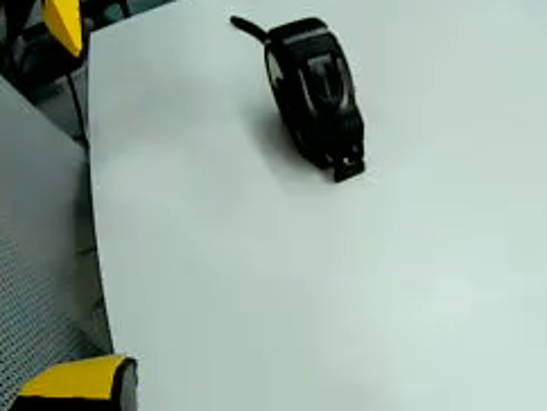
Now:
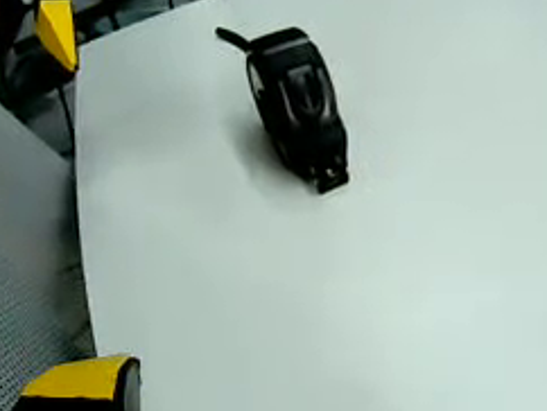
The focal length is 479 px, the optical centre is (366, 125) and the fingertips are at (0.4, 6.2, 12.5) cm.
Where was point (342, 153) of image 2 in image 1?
[359, 143]
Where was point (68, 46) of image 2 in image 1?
[75, 33]
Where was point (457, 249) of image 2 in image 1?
[468, 241]
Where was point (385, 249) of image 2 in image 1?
[398, 240]
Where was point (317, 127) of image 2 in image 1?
[336, 116]
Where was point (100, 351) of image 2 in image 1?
[112, 334]
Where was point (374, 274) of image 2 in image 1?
[386, 264]
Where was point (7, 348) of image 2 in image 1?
[22, 333]
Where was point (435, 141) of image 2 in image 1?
[448, 133]
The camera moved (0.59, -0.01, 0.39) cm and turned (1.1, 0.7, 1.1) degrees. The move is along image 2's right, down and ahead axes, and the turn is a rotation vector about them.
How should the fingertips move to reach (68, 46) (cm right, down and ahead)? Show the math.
Match in image 1: (75, 33)
Lens distortion: too large to triangulate
Depth by eye ≈ 26.0 cm
Right of the camera ≈ -18.9 cm
Down from the camera ≈ -5.1 cm
From the fingertips = (right, down, depth) - fingertips = (-18.9, -5.1, 26.0) - (0.4, 6.2, 12.5) = (-19.3, -11.3, 13.5) cm
Would closing now pinch that exact spot? no
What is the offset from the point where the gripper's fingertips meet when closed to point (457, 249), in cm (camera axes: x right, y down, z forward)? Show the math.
Match in image 1: (468, 241)
Lens distortion: small
With the camera's turn undone = (468, 241) rotated by (-1.1, -0.7, -1.1) degrees = (465, 249)
Shift in x = 465 - 457 = 8 px, too small to triangulate
Depth by eye ≈ 26.8 cm
Right of the camera ≈ 5.3 cm
Down from the camera ≈ 7.2 cm
From the fingertips = (right, down, depth) - fingertips = (5.3, 7.2, 26.8) - (0.4, 6.2, 12.5) = (4.9, 1.0, 14.3) cm
Would closing now pinch that exact spot? no
